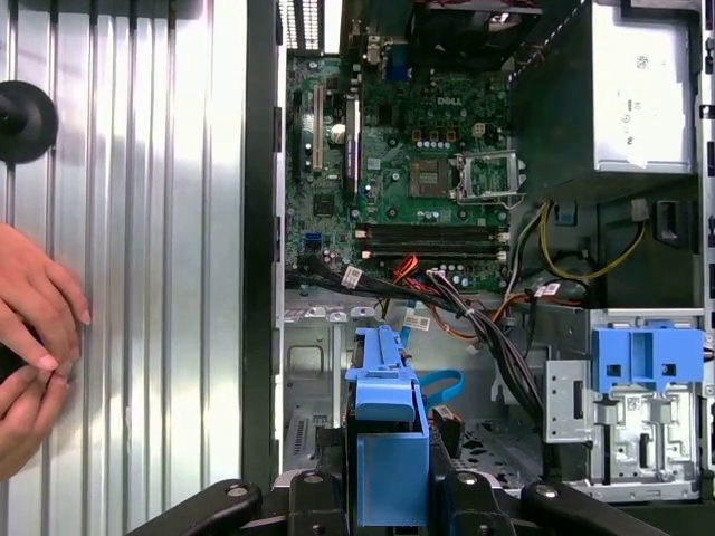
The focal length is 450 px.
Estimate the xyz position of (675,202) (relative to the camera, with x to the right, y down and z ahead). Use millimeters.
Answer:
(247, -54, 339)

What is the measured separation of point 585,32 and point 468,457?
14.69 inches

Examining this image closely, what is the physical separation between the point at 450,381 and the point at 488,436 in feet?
0.416

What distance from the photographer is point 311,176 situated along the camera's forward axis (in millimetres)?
455

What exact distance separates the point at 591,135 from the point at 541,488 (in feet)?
1.032

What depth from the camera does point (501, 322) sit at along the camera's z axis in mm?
453

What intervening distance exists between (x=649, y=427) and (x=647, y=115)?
23.9 centimetres

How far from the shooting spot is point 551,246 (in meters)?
0.485

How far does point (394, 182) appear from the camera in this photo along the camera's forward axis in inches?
18.27

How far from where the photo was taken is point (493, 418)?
0.482 m

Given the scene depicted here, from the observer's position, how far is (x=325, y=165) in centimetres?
45.6

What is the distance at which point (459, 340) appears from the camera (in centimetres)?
48.2

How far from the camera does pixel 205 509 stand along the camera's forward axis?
0.095 meters

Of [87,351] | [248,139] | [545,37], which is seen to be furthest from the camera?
[87,351]

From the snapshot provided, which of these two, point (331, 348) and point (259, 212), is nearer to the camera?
point (259, 212)

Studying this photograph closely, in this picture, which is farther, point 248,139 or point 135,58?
point 135,58

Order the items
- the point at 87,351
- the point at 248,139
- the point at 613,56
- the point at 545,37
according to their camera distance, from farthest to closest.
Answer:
the point at 87,351, the point at 545,37, the point at 613,56, the point at 248,139

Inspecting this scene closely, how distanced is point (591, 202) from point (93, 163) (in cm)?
52.5

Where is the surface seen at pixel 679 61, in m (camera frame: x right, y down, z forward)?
(0.256, -0.166, 0.345)

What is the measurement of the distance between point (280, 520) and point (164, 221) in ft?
1.379

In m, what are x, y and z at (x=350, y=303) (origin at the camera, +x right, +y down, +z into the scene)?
(-0.005, 0.032, 0.462)

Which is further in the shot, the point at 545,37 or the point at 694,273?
the point at 545,37

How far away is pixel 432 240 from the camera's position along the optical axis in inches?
18.09
